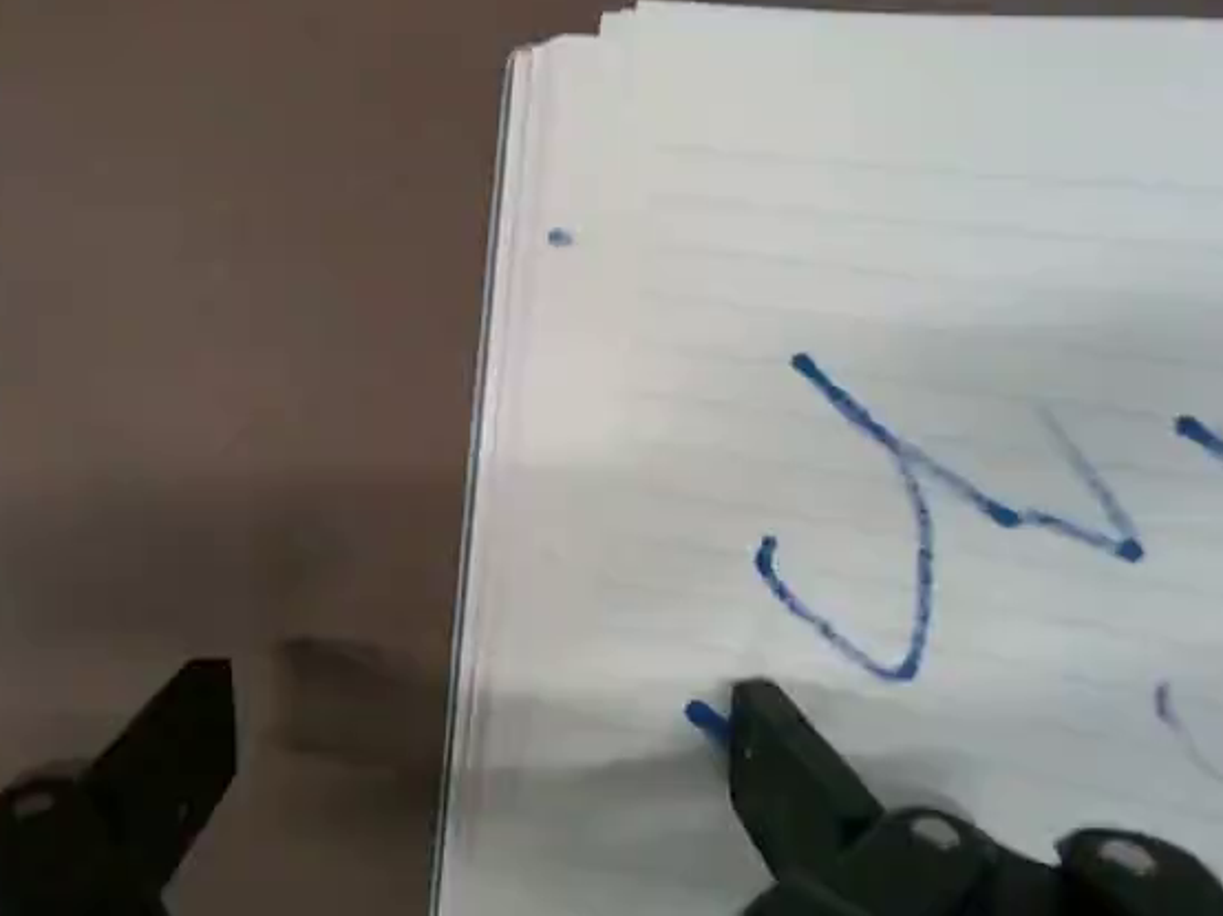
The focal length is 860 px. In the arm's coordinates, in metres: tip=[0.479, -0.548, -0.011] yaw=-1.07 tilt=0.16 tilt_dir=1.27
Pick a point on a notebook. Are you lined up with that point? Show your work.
Notebook: at (857, 391)
Where the gripper would land: (490, 676)
Error right in the picture ≈ 0.061 m
Error up in the picture ≈ 0.052 m
Picture right, in the arm's axes = (cos(yaw), sin(yaw)) = (cos(-1.07), sin(-1.07)) = (0.480, -0.877)
Picture up, in the arm's axes = (-sin(yaw), cos(yaw)) = (0.877, 0.480)
Move = error right × picture right + error up × picture up = 0.061 × (0.480, -0.877) + 0.052 × (0.877, 0.480) = (0.075, -0.029) m
Goal = tip + move = (0.479, -0.548) + (0.075, -0.029) = (0.554, -0.577) m
Length of the move = √(0.075² + (-0.029)²) = 0.080 m
Lined up (within 0.02 m)? 0.080 ≥ 0.02, so no
